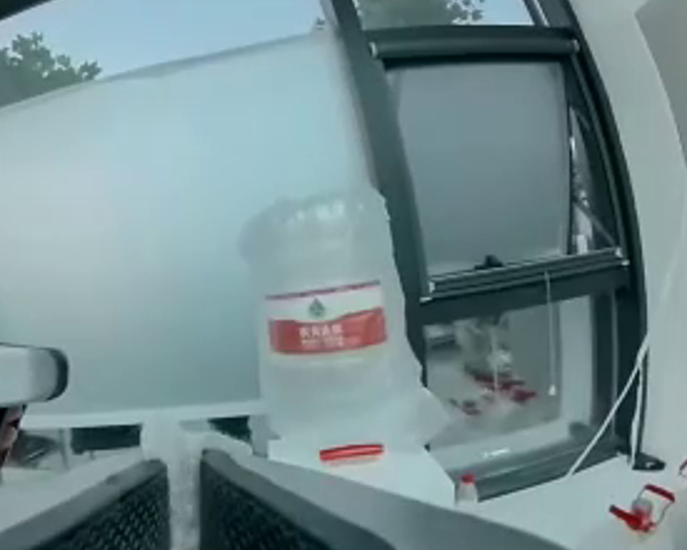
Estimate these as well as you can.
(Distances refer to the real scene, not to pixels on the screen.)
- the point at (410, 136)–the point at (81, 261) distance: 1196 mm
- the point at (181, 1) depth from viewpoint: 1142 mm
- the point at (81, 261) depth: 1034 mm
- range to the point at (410, 136): 1296 mm
